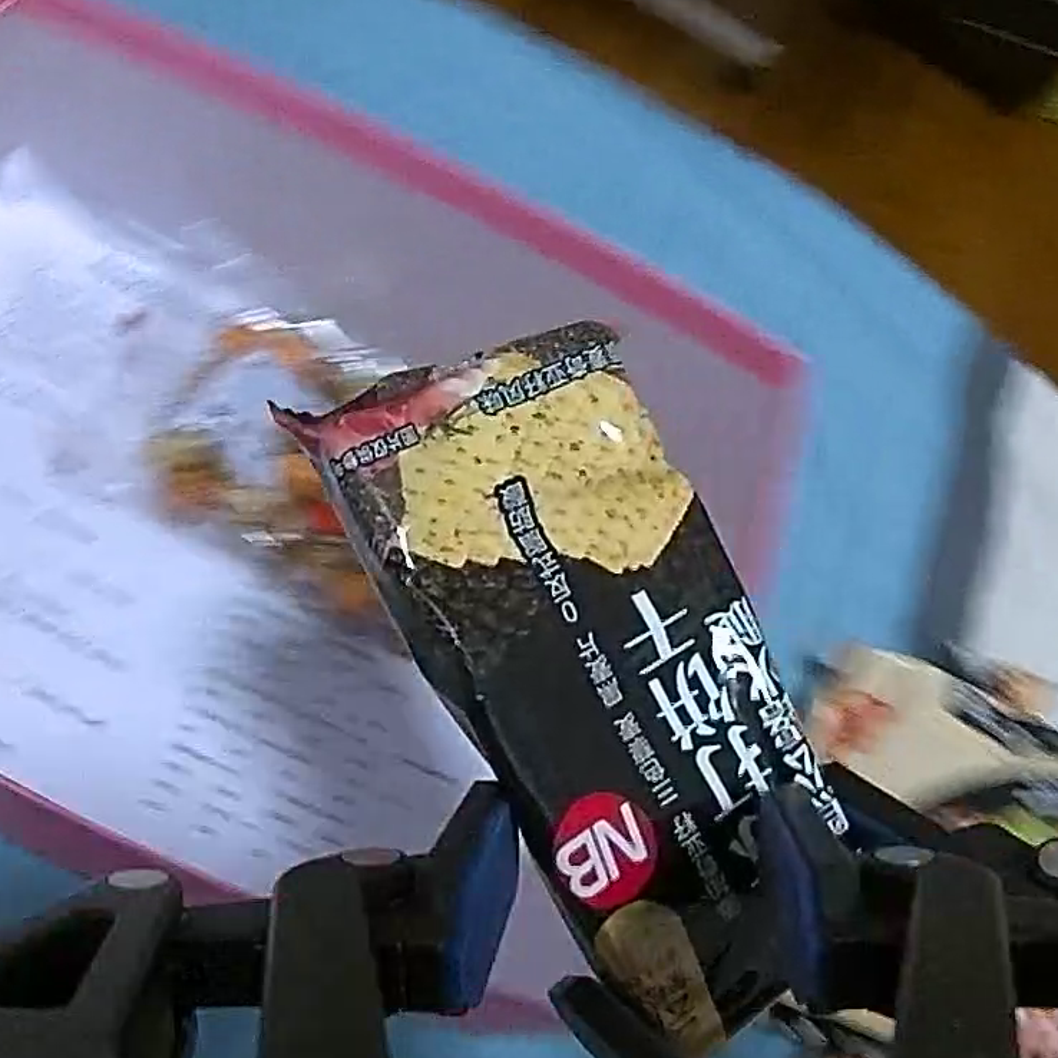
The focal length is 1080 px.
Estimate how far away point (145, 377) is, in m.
0.30
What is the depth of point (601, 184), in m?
0.43
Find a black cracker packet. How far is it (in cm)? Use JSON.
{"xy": [559, 587], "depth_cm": 15.1}
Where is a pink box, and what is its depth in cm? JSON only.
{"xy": [154, 126], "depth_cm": 27.4}
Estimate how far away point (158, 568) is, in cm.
28.8
